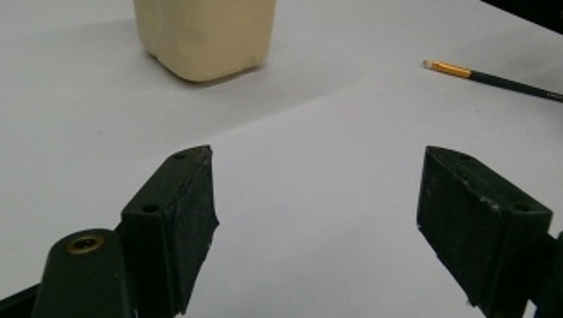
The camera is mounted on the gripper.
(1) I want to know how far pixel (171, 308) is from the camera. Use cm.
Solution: 7.7 centimetres
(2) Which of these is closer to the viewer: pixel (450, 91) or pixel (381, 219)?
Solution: pixel (381, 219)
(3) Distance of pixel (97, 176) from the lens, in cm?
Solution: 19.8 centimetres
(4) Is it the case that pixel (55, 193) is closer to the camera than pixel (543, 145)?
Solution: yes
